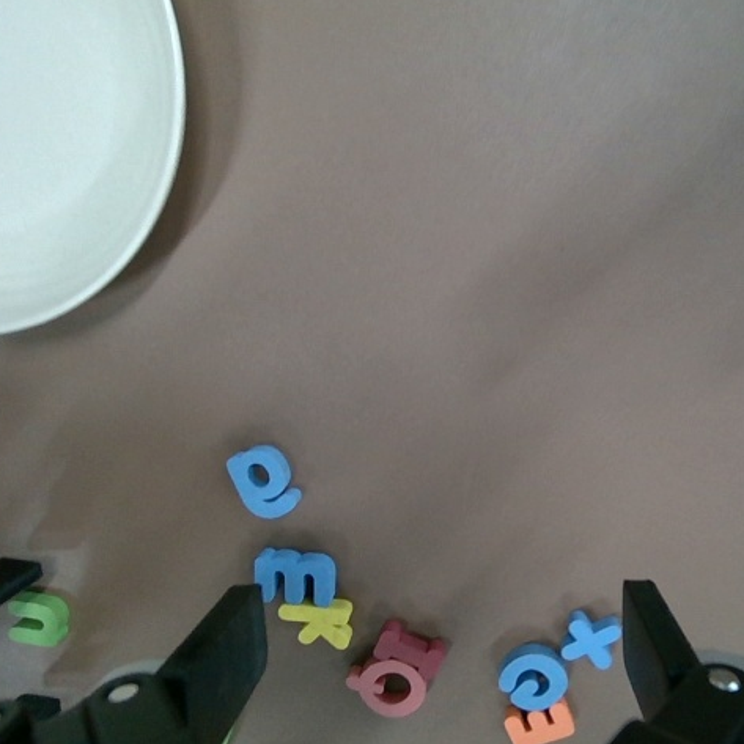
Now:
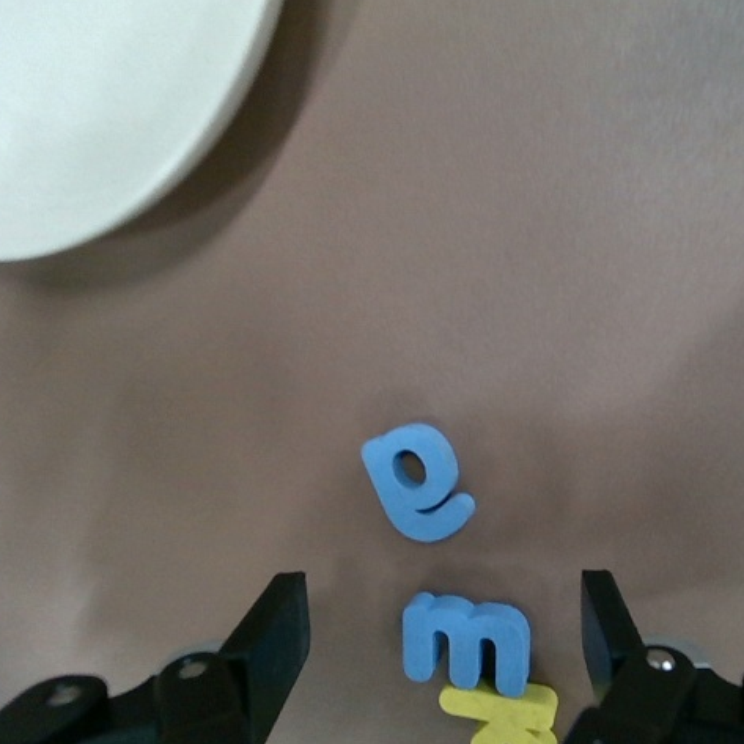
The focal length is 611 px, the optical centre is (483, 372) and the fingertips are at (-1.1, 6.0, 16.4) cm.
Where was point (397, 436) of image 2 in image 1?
[250, 455]
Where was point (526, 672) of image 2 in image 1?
[333, 592]
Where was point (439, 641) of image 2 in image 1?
[278, 577]
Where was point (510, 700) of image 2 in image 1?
[322, 609]
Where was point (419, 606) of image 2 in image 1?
[265, 557]
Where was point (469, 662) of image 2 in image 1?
[297, 589]
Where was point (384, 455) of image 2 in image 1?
[241, 467]
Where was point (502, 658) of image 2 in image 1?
[318, 585]
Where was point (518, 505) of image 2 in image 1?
[329, 495]
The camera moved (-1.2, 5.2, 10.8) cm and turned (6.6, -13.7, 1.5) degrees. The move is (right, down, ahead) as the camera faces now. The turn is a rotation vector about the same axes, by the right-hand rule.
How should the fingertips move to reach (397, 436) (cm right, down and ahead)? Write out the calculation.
Match in image 1: (250, 455)
Lens distortion: small
Without the rotation = (250, 455) rotated by (-6.6, 13.7, -1.5) degrees = (406, 525)
Parallax in y = 525 - 436 = 89 px
Pixels from centre = 525 - 372 = 153 px
Depth = (focal length * move down - pixels from centre * move ahead) / parallax = (611 * 5.2 - 153 * 10.8) / 89 = (3177.2 - 1652.4) / 89 = 1524.8 / 89 = 17.1 cm
Right of the camera = (x - centre x) * depth / focal length = (397 - 483) * 17.1 / 611 = -2.4 cm
Down from the camera = (y - centre y) * depth / focal length = (436 - 372) * 17.1 / 611 = 1.8 cm
Offset = (right, down, depth) - fingertips = (-2.4, 1.8, 17.1) - (-1.1, 6.0, 16.4) = (-1.3, -4.2, 0.7) cm
Between the fingers? no
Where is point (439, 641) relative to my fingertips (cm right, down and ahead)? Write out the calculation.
Match in image 1: (278, 577)
Lens distortion: small
Without the rotation = (278, 577) rotated by (-6.6, 13.7, -1.5) degrees = (432, 650)
Parallax in y = 650 - 641 = 9 px, too small to triangulate
Estimated depth ≈ 17.8 cm
Right of the camera = (x - centre x) * depth / focal length = (439 - 483) * 17.8 / 611 = -1.3 cm
Down from the camera = (y - centre y) * depth / focal length = (641 - 372) * 17.8 / 611 = 7.8 cm
Offset = (right, down, depth) - fingertips = (-1.3, 7.8, 17.8) - (-1.1, 6.0, 16.4) = (-0.2, 1.8, 1.4) cm
Between the fingers? no
